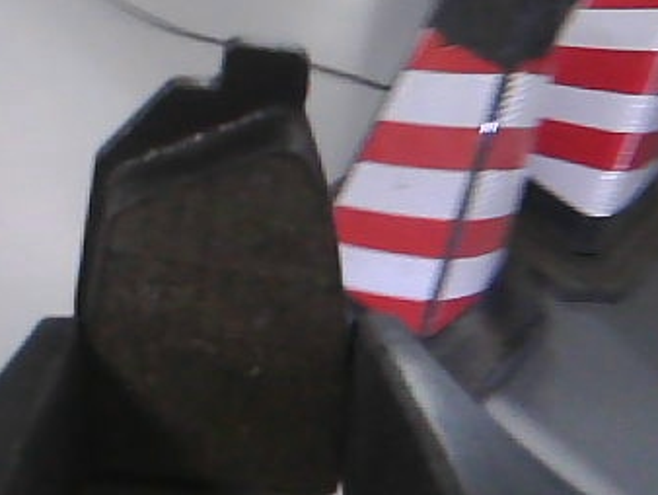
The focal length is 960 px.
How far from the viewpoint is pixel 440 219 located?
3.822ft

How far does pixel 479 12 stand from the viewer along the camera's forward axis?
1010mm

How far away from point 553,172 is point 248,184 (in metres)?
1.427

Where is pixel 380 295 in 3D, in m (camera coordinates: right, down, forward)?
(0.066, 0.061, 1.275)

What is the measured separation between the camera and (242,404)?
5.12 inches

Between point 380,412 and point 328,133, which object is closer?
point 380,412

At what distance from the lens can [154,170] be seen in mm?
124

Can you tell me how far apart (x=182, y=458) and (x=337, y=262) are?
3.4 centimetres

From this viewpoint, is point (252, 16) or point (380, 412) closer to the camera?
point (380, 412)

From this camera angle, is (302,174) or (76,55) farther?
(76,55)

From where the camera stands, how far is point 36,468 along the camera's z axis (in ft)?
0.324

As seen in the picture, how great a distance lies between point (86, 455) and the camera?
127mm

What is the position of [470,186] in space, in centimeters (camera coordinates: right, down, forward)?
(16.0, -7.1, 112.3)

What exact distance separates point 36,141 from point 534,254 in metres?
0.798

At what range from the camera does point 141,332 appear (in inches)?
4.89

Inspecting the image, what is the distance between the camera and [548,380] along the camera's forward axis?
1.407m

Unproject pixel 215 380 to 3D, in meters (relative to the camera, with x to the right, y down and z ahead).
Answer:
(-0.015, 0.017, 0.128)

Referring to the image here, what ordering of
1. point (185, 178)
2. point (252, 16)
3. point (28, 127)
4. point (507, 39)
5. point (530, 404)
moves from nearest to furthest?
1. point (185, 178)
2. point (507, 39)
3. point (530, 404)
4. point (28, 127)
5. point (252, 16)

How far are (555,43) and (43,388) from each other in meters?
1.040

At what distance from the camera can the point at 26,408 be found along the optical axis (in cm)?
10.2

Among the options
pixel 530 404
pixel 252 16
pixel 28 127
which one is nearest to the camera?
pixel 530 404

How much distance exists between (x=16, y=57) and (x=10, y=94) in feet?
0.329

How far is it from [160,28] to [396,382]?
1726mm
